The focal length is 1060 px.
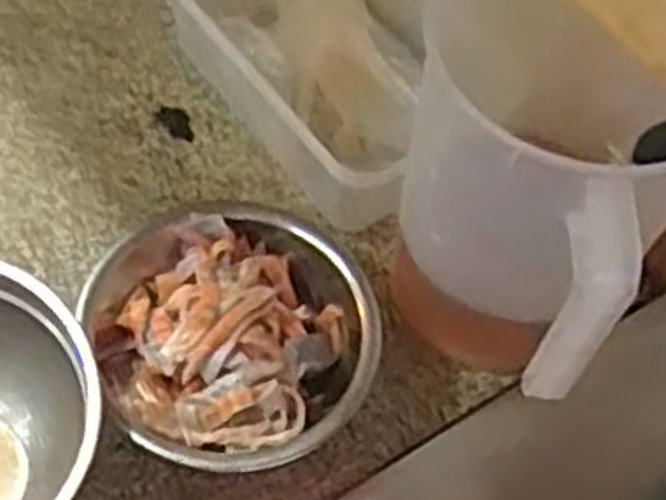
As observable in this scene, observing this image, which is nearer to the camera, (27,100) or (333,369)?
(333,369)

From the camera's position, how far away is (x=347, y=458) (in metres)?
0.699

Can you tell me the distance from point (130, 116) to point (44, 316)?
256 mm

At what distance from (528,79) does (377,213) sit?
13.7 centimetres

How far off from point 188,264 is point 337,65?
0.723 feet

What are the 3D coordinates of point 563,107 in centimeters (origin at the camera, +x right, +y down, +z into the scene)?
(15.3, -9.5, 77.2)

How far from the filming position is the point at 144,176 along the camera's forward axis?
0.811 metres

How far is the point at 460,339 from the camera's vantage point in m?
0.745

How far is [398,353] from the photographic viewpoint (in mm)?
732

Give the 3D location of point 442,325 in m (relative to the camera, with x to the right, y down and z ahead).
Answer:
(0.073, 0.052, 0.747)

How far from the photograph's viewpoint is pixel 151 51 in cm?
87.3

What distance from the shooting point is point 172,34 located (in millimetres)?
888

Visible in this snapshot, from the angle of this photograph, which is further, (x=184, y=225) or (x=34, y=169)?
(x=34, y=169)

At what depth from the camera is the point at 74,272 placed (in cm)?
76.9

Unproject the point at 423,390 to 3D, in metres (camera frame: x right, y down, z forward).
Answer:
(0.059, 0.094, 0.725)

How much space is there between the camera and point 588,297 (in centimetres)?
54.7

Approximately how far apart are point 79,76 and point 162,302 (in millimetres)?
241

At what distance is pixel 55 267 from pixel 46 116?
0.448 ft

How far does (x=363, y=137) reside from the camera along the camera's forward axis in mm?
822

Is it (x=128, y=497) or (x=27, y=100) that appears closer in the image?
(x=128, y=497)

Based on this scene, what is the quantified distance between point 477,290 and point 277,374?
0.137 metres
